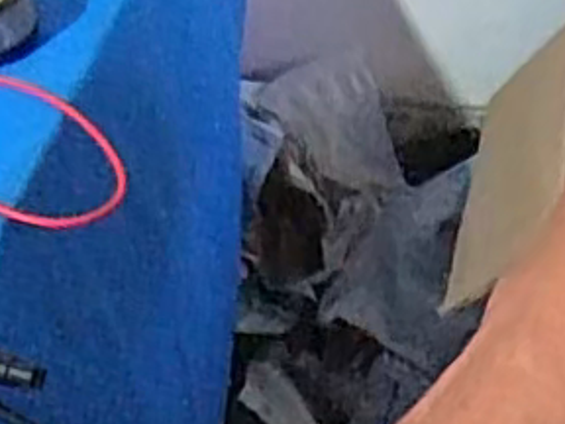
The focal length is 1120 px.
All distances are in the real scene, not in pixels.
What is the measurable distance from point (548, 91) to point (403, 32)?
0.226 m

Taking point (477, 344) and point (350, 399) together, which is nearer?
point (477, 344)

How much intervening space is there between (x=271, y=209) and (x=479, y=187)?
0.682ft

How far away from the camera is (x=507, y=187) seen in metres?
0.914

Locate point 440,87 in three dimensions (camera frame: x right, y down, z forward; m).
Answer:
(0.163, -0.128, 1.149)

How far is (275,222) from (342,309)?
0.372 ft

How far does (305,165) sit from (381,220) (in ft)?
0.313

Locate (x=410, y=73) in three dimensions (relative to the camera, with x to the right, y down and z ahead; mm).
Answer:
(131, -140, 1134)

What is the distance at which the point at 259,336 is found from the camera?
1.047 metres

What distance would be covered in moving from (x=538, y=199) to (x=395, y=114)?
229 mm

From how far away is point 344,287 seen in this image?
106.9cm

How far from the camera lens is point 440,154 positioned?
110.3 cm

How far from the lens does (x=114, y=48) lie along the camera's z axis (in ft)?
2.716

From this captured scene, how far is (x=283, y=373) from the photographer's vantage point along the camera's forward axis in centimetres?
107.4

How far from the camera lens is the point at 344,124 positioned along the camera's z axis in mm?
1054

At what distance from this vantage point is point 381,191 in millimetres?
1082

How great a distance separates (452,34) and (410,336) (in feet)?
0.999

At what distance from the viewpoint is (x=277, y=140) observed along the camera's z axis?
0.971 metres

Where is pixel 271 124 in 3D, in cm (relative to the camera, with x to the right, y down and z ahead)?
(-0.9, -7.8, 101.6)
